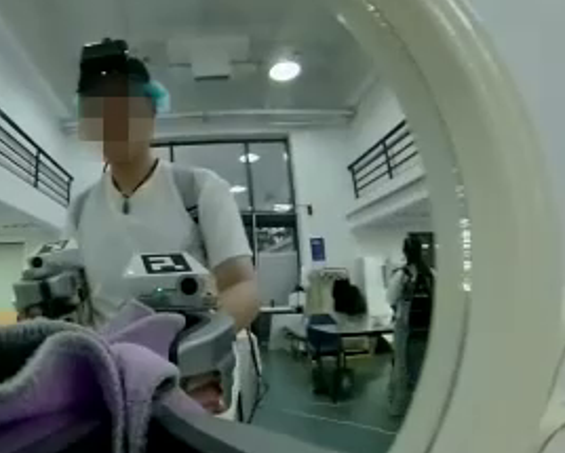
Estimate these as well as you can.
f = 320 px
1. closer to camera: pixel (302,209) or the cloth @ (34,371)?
The cloth @ (34,371)
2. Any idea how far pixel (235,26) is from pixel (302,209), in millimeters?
About 3633 millimeters
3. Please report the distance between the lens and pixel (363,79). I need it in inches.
About 251.4 inches
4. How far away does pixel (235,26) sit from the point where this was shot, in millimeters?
About 4719 millimeters
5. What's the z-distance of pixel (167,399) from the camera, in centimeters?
About 8.5 centimeters
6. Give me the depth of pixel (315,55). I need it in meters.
About 5.657 meters
